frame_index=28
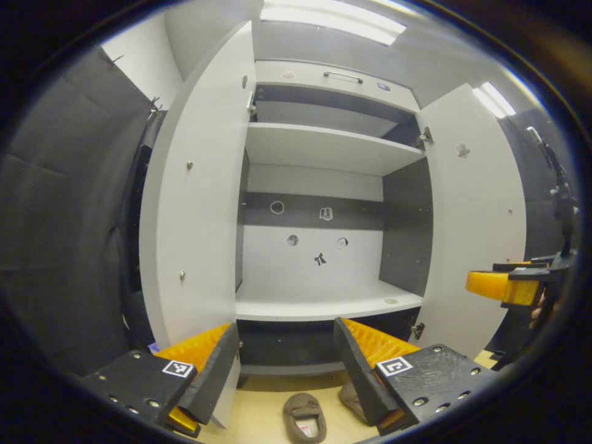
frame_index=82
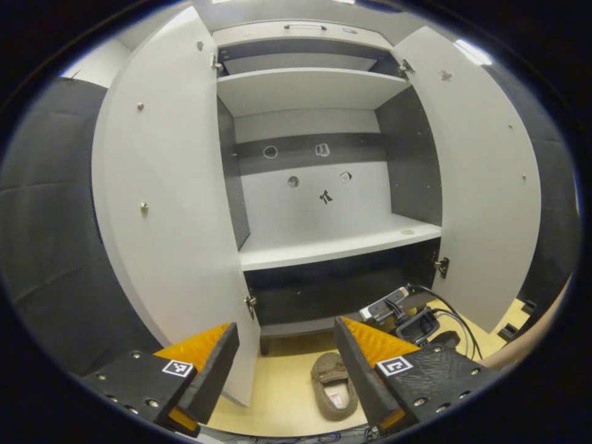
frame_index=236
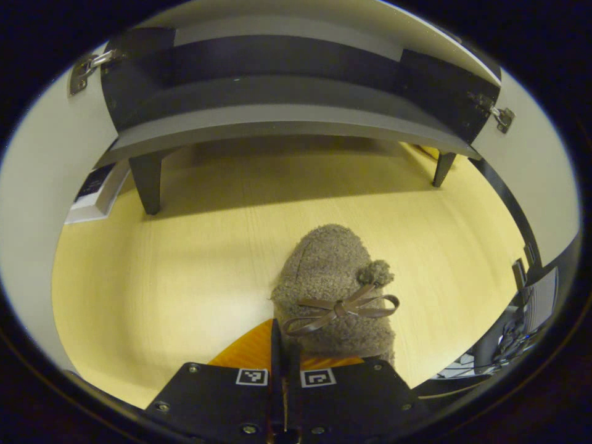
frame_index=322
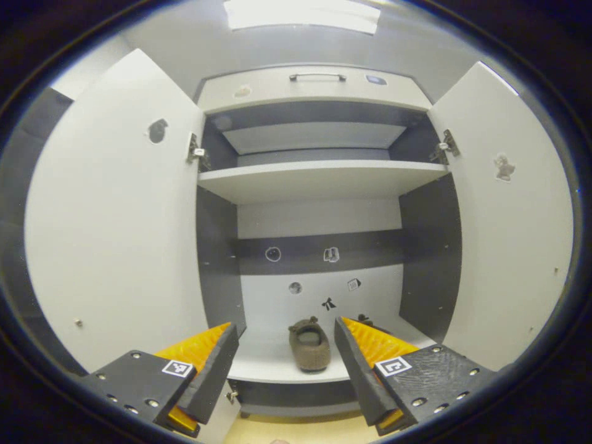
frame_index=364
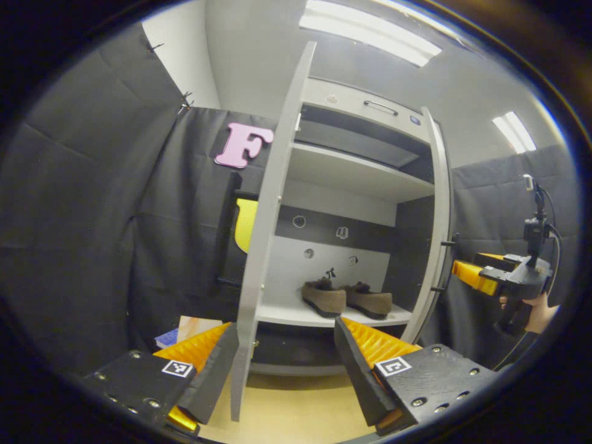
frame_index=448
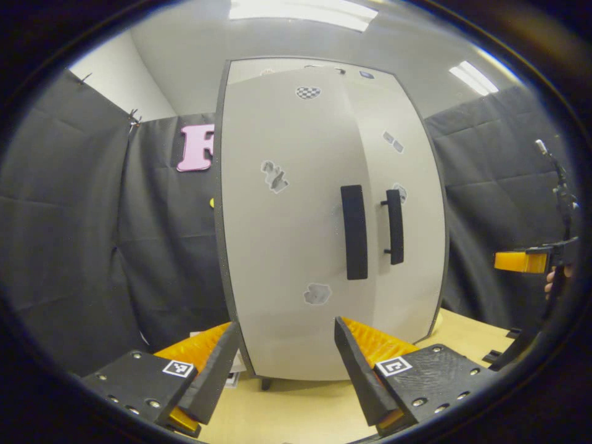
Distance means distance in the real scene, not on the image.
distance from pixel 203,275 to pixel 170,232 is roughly 29.6 cm
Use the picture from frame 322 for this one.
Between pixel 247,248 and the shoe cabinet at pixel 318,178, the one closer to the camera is the shoe cabinet at pixel 318,178.
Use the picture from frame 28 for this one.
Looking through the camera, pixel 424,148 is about 49.1 cm away.
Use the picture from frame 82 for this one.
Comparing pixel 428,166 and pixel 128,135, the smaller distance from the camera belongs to pixel 128,135.
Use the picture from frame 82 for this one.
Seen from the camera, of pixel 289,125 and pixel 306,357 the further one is pixel 289,125.
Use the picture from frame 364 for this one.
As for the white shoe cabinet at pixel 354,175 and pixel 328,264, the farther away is pixel 328,264.
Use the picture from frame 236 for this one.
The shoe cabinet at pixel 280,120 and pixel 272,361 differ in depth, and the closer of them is pixel 272,361.
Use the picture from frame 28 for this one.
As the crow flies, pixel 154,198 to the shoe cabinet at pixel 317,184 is 62.2 cm.
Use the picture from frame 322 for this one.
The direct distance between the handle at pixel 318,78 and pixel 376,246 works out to 53.7 cm.
